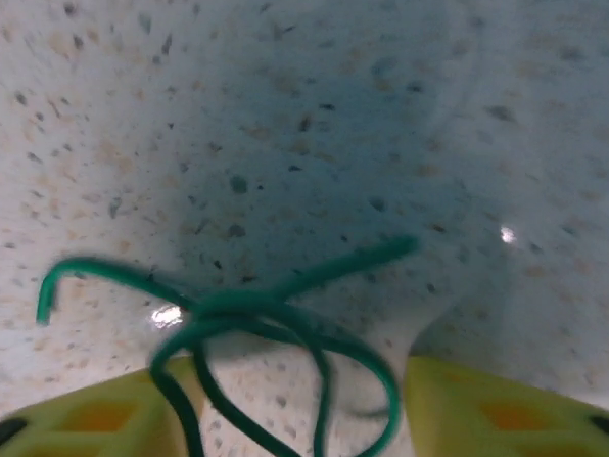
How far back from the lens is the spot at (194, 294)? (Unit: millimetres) 92 millimetres.
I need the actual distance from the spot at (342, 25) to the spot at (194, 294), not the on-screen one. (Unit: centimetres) 6.4 centimetres.
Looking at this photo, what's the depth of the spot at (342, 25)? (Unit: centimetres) 6.8 centimetres.
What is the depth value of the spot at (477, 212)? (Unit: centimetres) 7.8 centimetres.
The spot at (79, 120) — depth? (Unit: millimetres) 79 millimetres.
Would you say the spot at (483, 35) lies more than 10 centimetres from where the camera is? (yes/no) No.
